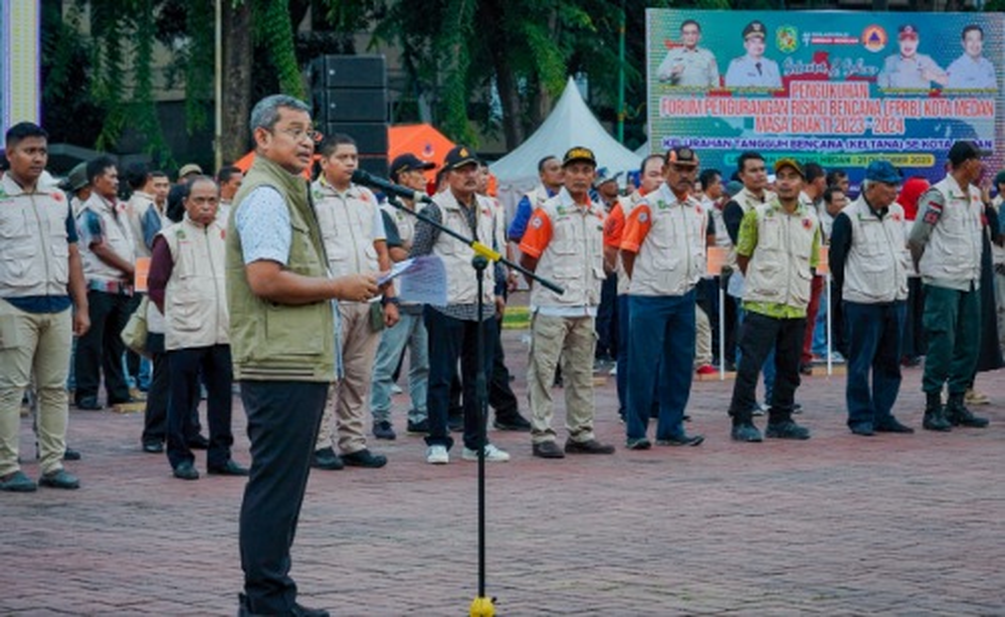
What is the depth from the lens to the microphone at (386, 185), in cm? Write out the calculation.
Opposite edges: (352, 174), (429, 202)
True size parallel to the image plane: about 32.9 cm
Apparent size = sqrt((429 - 352)^2 + (202 - 174)^2) = 82 px
Focal length: about 2070 px
Distance = focal length * true size / apparent size = 2070 * 32.9 / 82 = 830.5 cm
